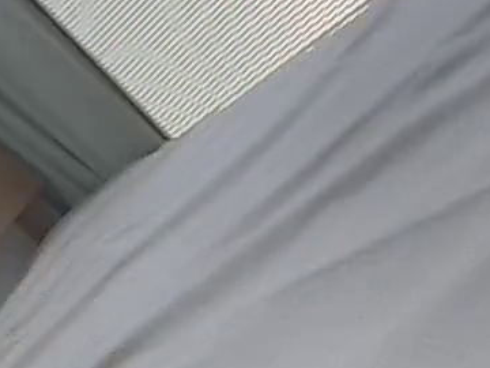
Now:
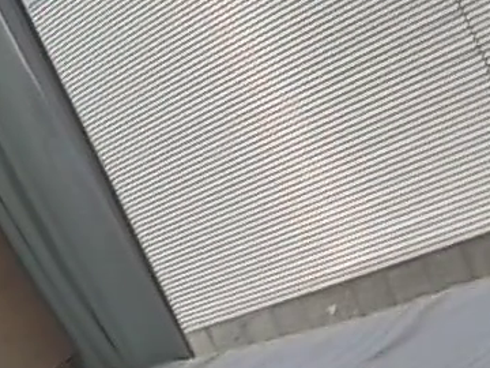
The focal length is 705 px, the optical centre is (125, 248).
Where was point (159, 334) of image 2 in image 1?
[135, 141]
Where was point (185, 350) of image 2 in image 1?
[163, 145]
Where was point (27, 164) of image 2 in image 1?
out of view
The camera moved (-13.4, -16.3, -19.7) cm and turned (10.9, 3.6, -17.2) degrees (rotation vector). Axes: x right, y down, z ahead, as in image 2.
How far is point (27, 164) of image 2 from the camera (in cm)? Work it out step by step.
In image 1: out of view, so can't triangulate
Depth by eye ≈ 150.5 cm
